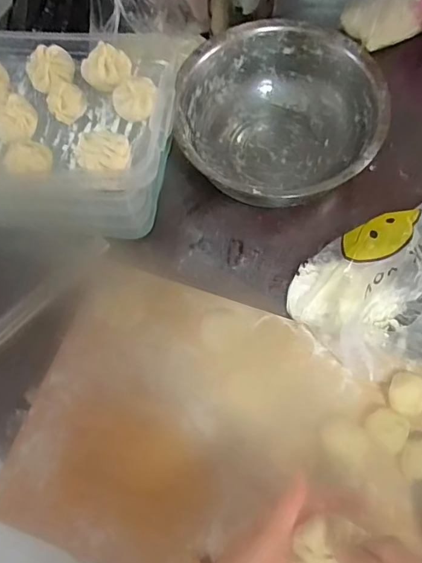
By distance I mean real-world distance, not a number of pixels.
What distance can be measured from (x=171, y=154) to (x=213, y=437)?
429 mm

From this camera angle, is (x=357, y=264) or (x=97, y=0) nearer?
(x=357, y=264)

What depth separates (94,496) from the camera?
0.49 m

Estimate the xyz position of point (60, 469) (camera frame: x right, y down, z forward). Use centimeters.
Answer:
(-18.1, 22.6, 50.3)

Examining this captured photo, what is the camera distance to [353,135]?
0.67m

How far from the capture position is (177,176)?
68.7 cm

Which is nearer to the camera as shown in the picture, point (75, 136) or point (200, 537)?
point (200, 537)

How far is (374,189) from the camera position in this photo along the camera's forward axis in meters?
0.68

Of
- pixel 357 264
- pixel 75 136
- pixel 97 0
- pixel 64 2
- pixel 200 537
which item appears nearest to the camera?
pixel 200 537

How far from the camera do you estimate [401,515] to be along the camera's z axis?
45.9cm

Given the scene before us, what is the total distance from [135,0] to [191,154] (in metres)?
0.21

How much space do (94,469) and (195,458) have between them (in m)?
0.12

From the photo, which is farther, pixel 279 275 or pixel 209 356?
pixel 279 275

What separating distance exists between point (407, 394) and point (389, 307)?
0.422 ft

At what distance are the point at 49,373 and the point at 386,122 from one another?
542 mm

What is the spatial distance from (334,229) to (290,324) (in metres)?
0.16

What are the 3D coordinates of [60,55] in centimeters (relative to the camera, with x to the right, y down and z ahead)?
(-19.4, -28.7, 60.3)

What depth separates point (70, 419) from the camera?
1.738 ft

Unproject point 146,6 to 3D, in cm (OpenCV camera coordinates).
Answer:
(-8.6, -36.2, 63.0)

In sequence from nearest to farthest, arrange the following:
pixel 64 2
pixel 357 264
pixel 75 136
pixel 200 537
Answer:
1. pixel 200 537
2. pixel 357 264
3. pixel 75 136
4. pixel 64 2

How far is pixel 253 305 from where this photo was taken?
595 millimetres

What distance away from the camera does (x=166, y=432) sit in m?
0.52

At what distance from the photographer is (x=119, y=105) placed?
1.876 ft
